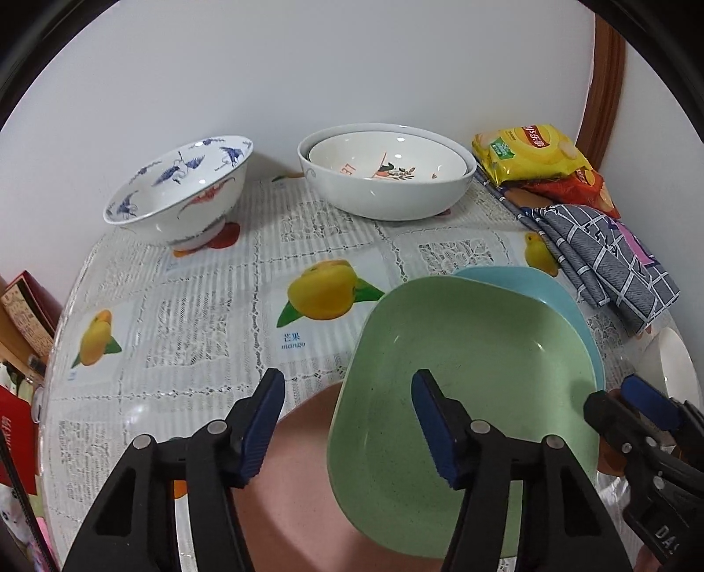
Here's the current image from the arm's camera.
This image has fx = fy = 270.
> I want to know how far pixel x=572, y=309 is from the camera. I need it in meters.
Pixel x=572, y=309 is at a depth of 0.173 m.
> I want to know how far pixel x=146, y=202 is from the camera. I need it in meters.
Pixel x=146, y=202 is at a depth of 0.247 m.
> I want to know how far pixel x=316, y=328 is from the camera. I need it in meters.
Pixel x=316, y=328 is at a depth of 0.193 m.
